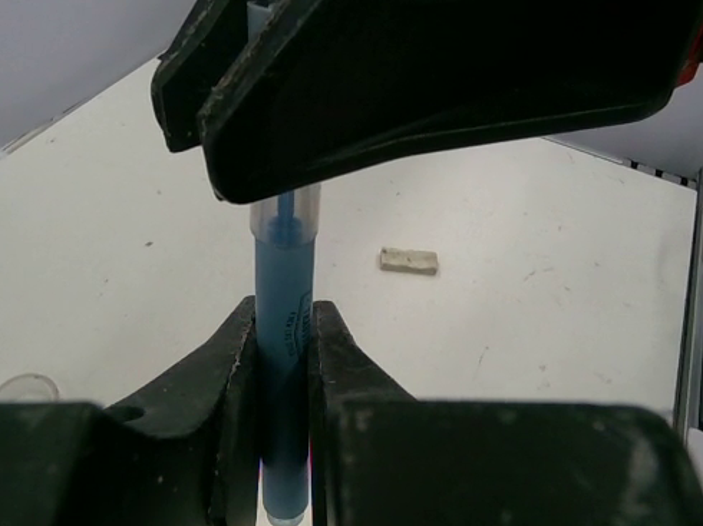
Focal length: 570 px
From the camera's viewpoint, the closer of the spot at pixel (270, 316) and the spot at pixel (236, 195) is the spot at pixel (236, 195).
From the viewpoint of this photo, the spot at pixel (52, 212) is 54.6 cm away.
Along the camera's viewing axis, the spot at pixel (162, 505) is 5.3 cm out.
